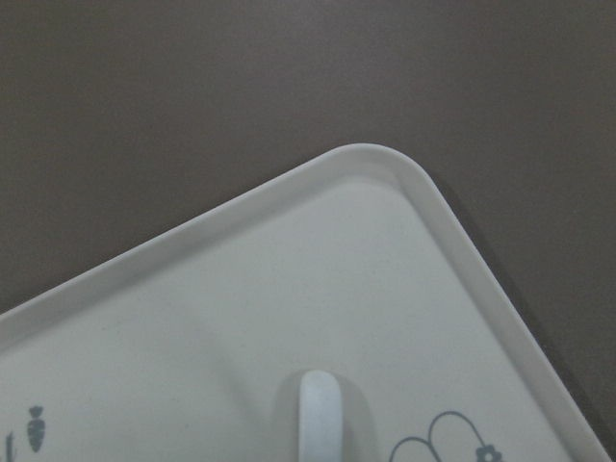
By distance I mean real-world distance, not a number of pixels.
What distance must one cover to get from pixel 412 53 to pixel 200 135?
4.55 inches

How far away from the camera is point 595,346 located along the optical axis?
0.199 m

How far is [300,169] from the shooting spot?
7.90 inches

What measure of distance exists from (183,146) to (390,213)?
0.334 feet

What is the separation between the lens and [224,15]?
22.9cm

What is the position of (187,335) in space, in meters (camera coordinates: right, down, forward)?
(-0.051, 0.043, 0.189)

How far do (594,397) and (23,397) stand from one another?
0.240 meters

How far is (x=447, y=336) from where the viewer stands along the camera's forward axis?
195 mm

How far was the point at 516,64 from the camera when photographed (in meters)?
0.232

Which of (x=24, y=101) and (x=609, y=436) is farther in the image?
(x=24, y=101)

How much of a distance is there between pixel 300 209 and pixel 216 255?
4.3 cm

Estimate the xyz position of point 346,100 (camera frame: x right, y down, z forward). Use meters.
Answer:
(0.019, -0.066, 0.222)

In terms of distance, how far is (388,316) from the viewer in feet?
0.643

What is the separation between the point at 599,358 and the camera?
0.198 metres

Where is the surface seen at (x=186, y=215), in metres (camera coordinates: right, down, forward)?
(-0.055, -0.008, 0.203)

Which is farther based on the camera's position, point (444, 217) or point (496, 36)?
point (496, 36)

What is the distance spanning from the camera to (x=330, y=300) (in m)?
0.196

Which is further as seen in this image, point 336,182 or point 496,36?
point 496,36

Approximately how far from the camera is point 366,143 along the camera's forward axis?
217 mm

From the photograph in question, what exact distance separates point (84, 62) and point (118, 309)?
12.3 centimetres

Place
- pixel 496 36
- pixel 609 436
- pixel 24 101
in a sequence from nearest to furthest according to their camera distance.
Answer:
pixel 609 436, pixel 24 101, pixel 496 36

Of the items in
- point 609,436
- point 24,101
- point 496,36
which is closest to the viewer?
point 609,436

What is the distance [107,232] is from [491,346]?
17.6cm
